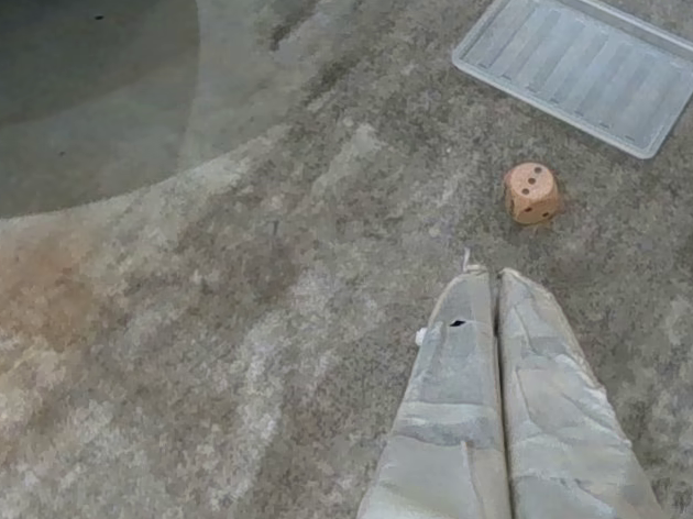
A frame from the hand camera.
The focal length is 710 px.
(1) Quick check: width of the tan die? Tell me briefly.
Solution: Around 55 mm across.
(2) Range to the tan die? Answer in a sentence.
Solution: It's roughly 742 mm from the lens.
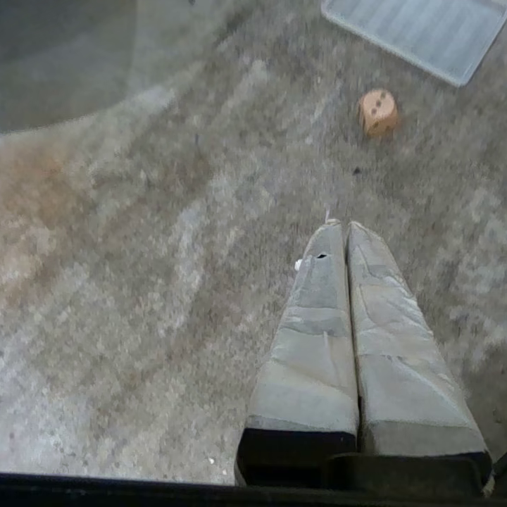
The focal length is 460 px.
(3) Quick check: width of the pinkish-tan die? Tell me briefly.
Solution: Around 55 mm across.
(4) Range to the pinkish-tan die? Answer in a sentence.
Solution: It's roughly 662 mm from the lens.
